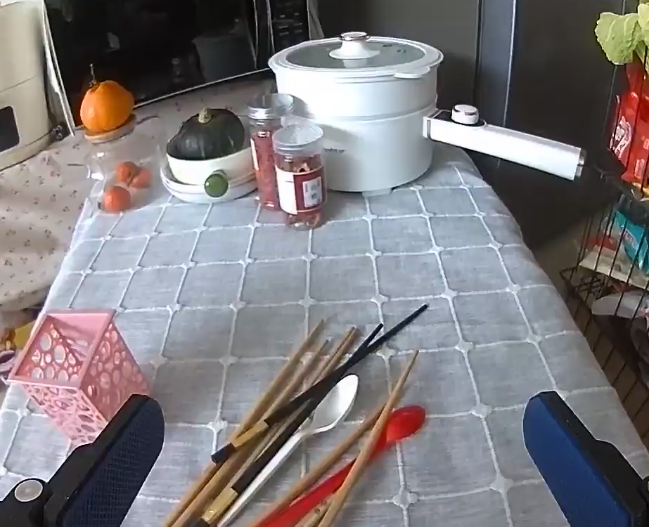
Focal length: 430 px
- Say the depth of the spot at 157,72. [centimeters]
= 63
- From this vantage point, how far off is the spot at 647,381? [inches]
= 16
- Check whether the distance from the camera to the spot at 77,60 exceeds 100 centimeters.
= no
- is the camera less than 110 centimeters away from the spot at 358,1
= yes
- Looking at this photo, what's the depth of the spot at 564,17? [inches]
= 23
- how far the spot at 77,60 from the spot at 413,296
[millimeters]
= 606
